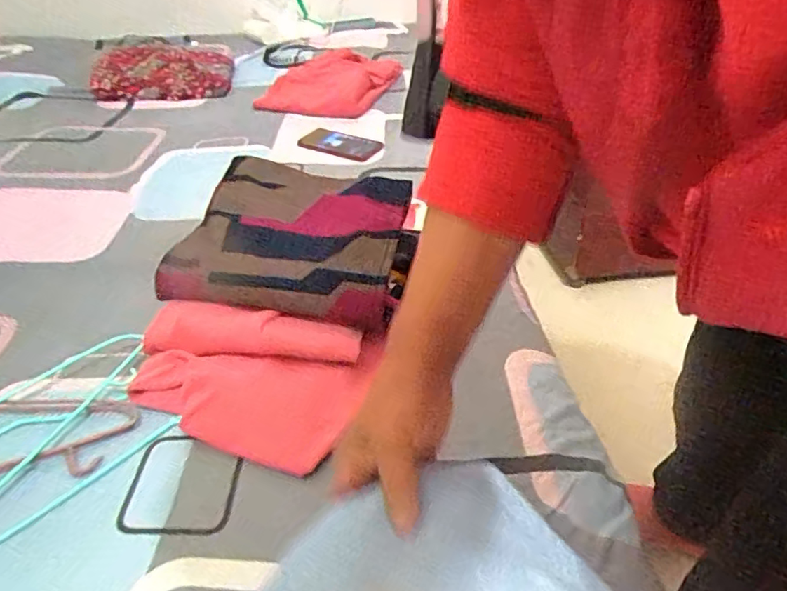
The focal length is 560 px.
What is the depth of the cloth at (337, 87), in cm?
133.2
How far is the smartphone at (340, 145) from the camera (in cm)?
109.7
